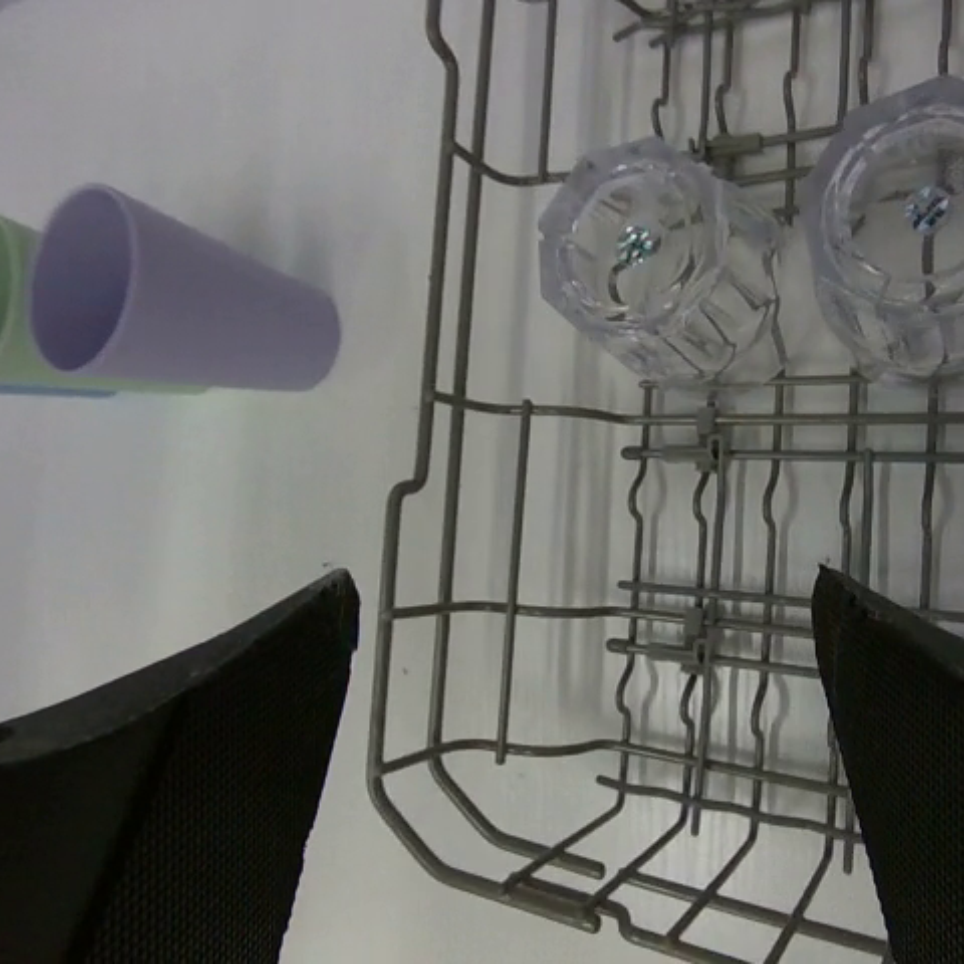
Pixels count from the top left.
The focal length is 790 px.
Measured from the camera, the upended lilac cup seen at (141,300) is 329 mm away.
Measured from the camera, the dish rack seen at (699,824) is 324 mm away.
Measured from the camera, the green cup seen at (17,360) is 385 mm away.
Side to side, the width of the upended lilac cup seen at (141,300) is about 74 mm.
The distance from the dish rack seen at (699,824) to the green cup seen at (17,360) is 392 mm.
